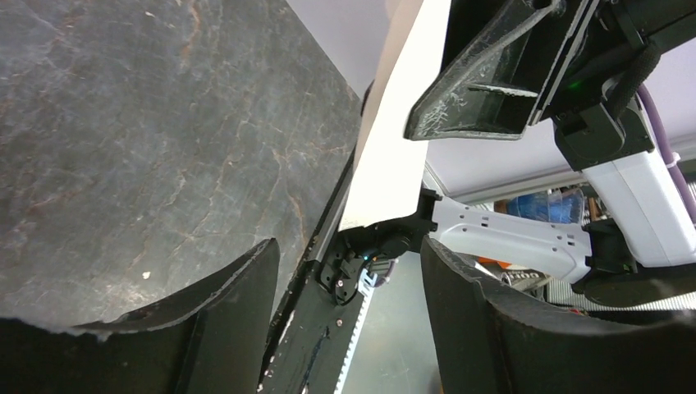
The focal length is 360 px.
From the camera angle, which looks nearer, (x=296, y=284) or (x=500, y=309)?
(x=500, y=309)

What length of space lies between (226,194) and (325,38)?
1.182 ft

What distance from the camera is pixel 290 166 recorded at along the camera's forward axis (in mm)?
506

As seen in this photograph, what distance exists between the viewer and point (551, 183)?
2.381 ft

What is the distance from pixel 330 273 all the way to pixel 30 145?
1.150ft

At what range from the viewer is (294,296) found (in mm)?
462

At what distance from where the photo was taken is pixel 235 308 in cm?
9.0

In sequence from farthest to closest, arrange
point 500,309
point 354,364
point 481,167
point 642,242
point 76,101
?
point 481,167 > point 354,364 > point 642,242 > point 76,101 > point 500,309

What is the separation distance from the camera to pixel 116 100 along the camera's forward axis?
0.35m

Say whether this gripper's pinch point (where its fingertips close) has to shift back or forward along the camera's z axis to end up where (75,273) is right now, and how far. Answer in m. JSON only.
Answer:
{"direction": "forward", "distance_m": 0.147}

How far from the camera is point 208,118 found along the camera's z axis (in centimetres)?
42.3

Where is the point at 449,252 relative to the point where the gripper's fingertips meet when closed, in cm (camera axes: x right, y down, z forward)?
(3.3, -0.1, -3.2)

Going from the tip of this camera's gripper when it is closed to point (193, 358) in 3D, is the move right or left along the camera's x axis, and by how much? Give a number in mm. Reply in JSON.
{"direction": "left", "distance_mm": 29}

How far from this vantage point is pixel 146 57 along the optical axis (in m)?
0.38

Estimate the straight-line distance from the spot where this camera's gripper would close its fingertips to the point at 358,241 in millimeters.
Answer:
379

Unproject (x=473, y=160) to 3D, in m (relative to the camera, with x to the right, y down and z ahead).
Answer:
(0.260, -0.081, 0.766)

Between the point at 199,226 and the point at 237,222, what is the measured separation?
0.05m

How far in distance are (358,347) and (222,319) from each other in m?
0.48

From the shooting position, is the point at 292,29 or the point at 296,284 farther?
the point at 292,29

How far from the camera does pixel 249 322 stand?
10.2 cm

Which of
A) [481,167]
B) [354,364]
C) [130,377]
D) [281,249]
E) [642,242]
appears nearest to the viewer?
[130,377]

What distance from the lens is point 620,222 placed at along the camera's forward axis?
0.35m

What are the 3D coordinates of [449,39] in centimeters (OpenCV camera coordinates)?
(4.9, -8.1, 18.1)

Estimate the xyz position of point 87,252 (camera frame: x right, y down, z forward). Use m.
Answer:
(-0.231, 0.048, 0.305)

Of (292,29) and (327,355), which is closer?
(327,355)

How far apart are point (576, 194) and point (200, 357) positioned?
0.90m

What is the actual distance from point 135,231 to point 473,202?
2.268ft
